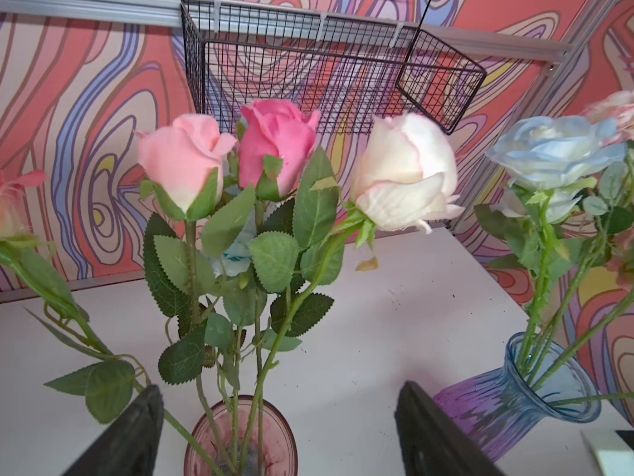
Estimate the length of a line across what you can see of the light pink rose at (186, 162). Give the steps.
Real size ≈ 4.2 cm
Edge pixels: (162, 187), (219, 130)
Apparent size = √((219 - 162)² + (187 - 130)²) = 81 px
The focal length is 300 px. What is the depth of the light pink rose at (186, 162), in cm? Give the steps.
Depth = focal length · real size / apparent size = 300 · 4.2 / 81 = 15.6 cm
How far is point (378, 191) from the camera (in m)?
0.159
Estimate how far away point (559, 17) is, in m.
0.595
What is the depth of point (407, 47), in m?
0.503
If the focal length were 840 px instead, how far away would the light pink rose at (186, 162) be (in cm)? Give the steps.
Depth = focal length · real size / apparent size = 840 · 4.2 / 81 = 43.6 cm
